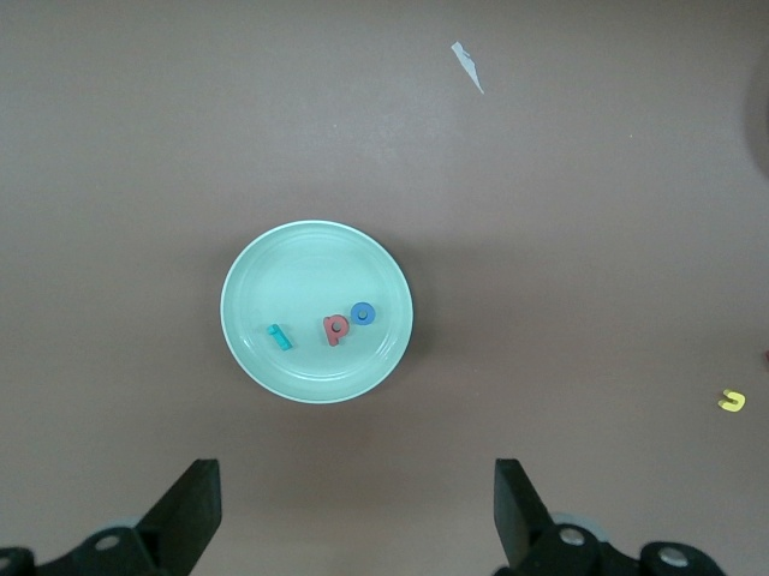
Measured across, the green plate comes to 19.9cm.
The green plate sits 49.2cm from the camera.
